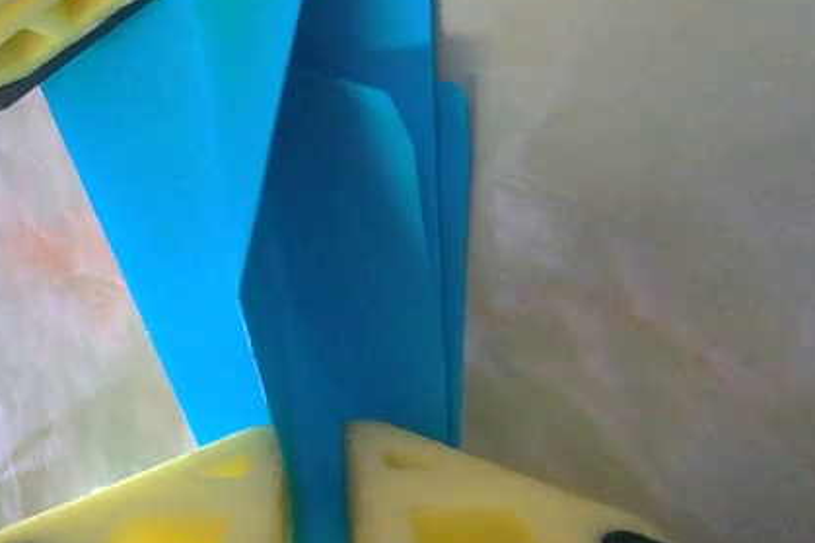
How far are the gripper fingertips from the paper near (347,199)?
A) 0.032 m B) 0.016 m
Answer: A) 0.032 m
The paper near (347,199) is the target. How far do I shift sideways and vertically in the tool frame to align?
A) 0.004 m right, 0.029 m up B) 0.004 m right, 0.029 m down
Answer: A) 0.004 m right, 0.029 m up
